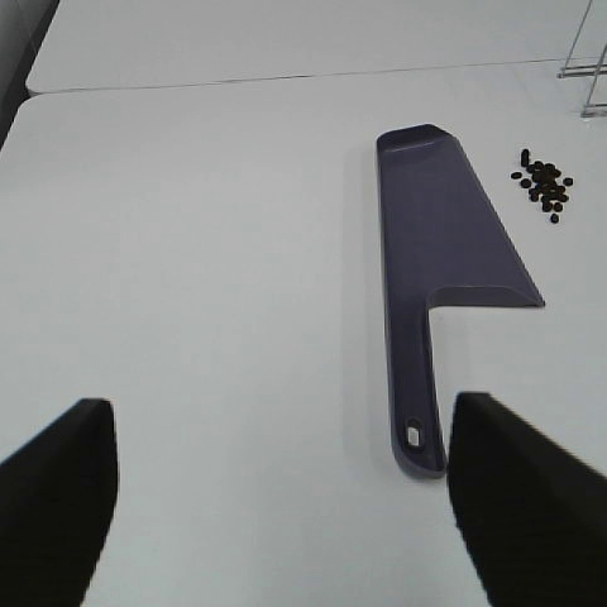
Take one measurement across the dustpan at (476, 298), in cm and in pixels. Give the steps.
Physical size ≈ 10.9 cm
Opposite edges: (383, 303), (541, 296)
Size in the image = √((541 - 383)² + (303 - 296)²) = 158 px
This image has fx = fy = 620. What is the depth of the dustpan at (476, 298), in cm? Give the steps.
Depth = focal length × physical size / size in the image = 620 × 10.9 / 158 = 42.8 cm
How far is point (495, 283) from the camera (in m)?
0.441
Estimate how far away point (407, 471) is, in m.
0.367
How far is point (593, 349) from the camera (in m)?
0.412
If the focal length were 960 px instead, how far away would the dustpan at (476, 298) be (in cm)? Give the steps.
Depth = focal length × physical size / size in the image = 960 × 10.9 / 158 = 66.2 cm
